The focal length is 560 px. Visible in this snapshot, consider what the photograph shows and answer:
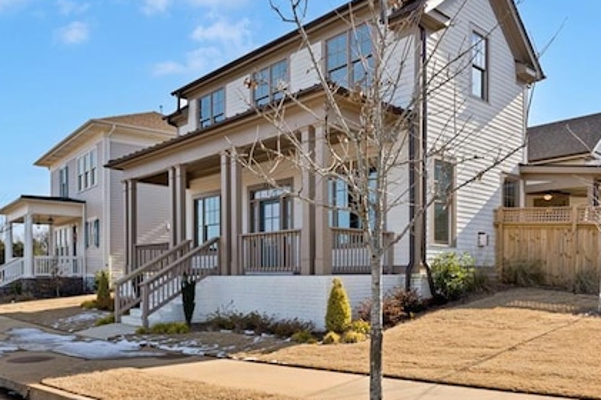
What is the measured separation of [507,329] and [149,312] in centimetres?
806

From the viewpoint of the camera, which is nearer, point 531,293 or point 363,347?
point 363,347

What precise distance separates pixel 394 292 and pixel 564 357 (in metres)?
4.72

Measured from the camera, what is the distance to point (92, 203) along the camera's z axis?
2688cm

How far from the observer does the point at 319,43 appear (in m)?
15.2

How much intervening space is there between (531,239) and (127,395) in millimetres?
11239

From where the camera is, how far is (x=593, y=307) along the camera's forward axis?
430 inches

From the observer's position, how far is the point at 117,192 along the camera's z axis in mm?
25714

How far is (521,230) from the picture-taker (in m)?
14.7

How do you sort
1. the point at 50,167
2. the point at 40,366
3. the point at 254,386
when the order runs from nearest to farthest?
1. the point at 254,386
2. the point at 40,366
3. the point at 50,167

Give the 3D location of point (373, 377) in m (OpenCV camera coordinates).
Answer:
(0.66, 1.61, 5.01)

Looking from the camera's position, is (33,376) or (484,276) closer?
(33,376)

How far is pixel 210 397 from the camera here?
6.40m

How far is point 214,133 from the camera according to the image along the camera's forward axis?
14.2m

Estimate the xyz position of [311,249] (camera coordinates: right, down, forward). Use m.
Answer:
(0.24, 1.04, 11.79)

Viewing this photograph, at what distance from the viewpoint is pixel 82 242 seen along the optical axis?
27.9 m

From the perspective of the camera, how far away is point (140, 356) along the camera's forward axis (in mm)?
9798

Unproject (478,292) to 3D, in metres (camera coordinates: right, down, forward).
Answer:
(4.22, 2.18, 13.21)

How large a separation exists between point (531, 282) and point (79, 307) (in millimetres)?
14200

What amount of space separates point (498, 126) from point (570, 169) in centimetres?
270

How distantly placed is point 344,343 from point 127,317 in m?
6.35

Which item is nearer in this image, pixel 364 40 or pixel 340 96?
pixel 340 96

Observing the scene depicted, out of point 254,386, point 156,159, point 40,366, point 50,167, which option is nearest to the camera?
point 254,386
